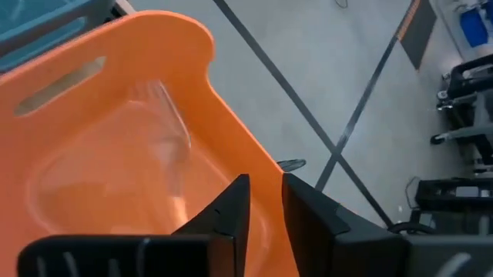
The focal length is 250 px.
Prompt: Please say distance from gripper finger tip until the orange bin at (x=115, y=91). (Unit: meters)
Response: 0.170 m.

